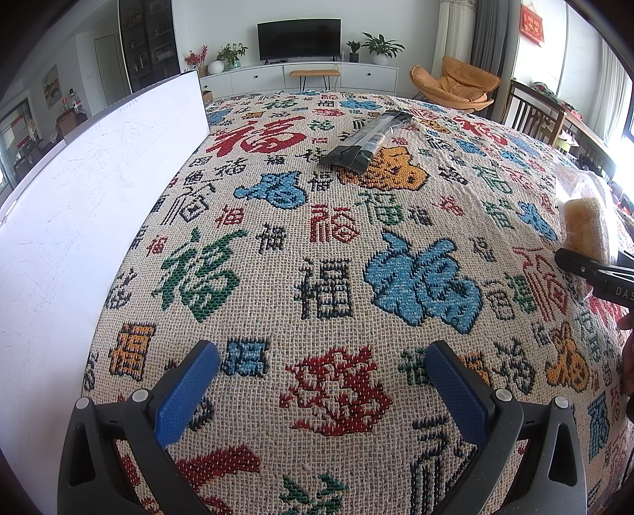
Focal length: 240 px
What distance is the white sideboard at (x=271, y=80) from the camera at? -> Maybe 193.4 cm.
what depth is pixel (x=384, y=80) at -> I'd say 191.3 cm.
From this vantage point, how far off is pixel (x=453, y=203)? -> 17.8 cm, roughly.
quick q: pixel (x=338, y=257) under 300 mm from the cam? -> yep
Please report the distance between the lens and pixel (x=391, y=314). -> Roughly 12.2 cm.
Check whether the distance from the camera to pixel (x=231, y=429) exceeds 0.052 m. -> yep
